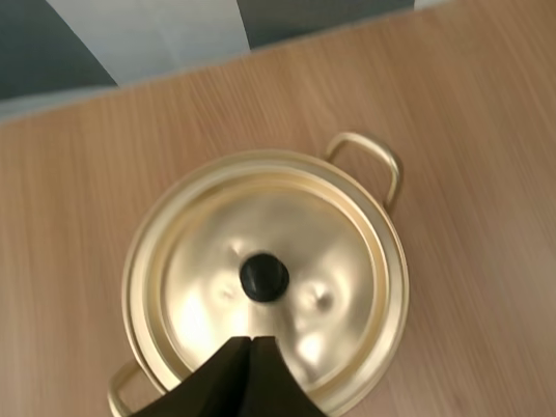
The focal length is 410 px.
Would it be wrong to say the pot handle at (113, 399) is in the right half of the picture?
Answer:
Yes.
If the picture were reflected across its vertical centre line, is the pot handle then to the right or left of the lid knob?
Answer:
Right.
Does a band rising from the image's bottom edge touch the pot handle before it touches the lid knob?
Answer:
Yes.
